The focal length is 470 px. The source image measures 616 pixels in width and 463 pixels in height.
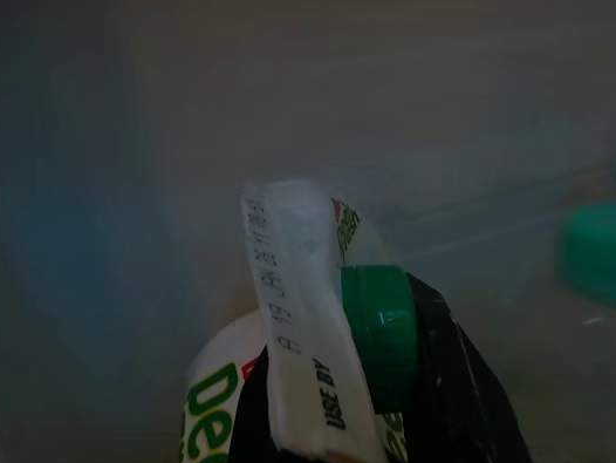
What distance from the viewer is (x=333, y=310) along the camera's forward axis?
0.073 meters

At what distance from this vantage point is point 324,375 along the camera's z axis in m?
0.065

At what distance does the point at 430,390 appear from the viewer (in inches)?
2.62

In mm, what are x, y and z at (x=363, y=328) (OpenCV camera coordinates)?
(9, 15, 73)

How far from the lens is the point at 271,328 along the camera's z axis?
0.220ft

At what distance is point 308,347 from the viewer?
66 millimetres

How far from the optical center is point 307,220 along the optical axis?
0.301 feet

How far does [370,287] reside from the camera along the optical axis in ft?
0.256

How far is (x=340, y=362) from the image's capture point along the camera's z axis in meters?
0.067

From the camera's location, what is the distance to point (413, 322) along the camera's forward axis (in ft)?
0.241

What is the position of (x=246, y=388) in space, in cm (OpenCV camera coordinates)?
(-0.9, 2.3, 6.8)

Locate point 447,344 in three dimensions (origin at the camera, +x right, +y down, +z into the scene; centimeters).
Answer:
(2.1, 1.7, 7.0)
